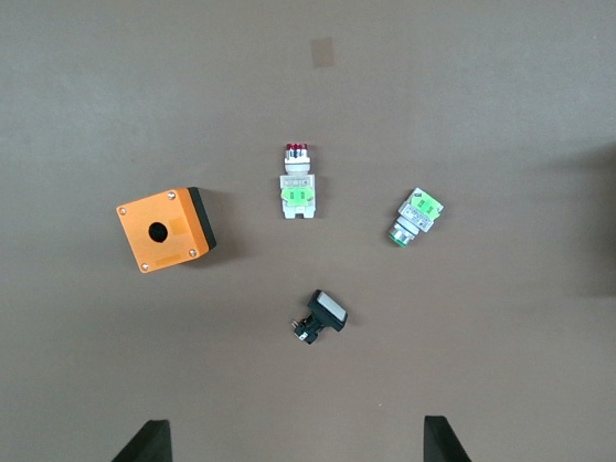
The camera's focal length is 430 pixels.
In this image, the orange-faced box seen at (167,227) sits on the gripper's left.
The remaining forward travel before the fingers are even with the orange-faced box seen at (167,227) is 30 centimetres.
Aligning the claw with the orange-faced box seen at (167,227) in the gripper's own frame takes 16 centimetres left and 8 centimetres up.
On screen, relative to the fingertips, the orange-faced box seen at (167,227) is higher.
